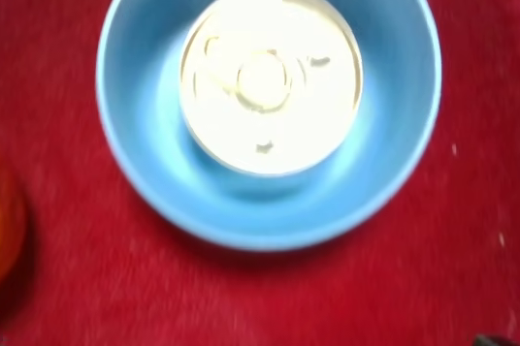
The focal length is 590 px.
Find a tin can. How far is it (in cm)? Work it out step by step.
Location: (271, 70)
Opposite edges: (179, 88), (361, 88)
Apparent span = 361 - 179 = 182 px
Actual span ≈ 6.2 cm
Distance = focal length × actual span / apparent span = 590 × 6.2 / 182 = 20.1 cm
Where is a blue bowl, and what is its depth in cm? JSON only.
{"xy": [232, 208], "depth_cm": 23.9}
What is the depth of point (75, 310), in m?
0.260
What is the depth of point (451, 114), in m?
0.249
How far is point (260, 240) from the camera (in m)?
0.200
